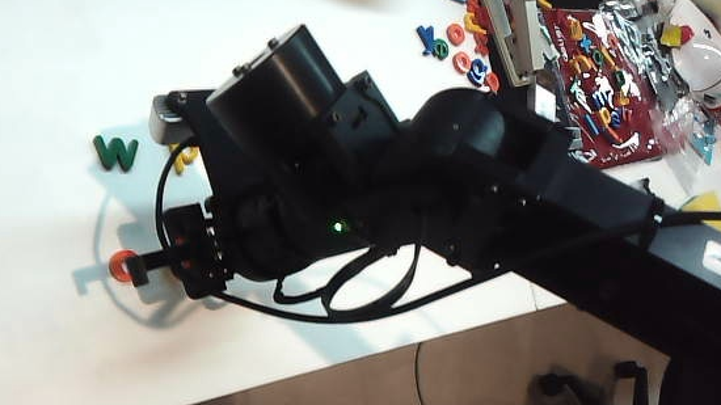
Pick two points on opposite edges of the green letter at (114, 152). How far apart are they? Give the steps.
True span ≈ 2.5 cm
Edges: (112, 170), (116, 137)
Span in the image = sqrt((116 - 112)^2 + (170 - 137)^2) = 33 px
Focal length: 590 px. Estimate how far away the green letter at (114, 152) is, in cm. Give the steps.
Distance = focal length * true span / span in the image = 590 * 2.5 / 33 = 44.7 cm
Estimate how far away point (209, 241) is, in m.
0.369
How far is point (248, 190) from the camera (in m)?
0.359
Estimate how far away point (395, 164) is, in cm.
25.4
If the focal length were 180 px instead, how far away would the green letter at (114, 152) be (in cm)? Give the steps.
Distance = focal length * true span / span in the image = 180 * 2.5 / 33 = 13.6 cm
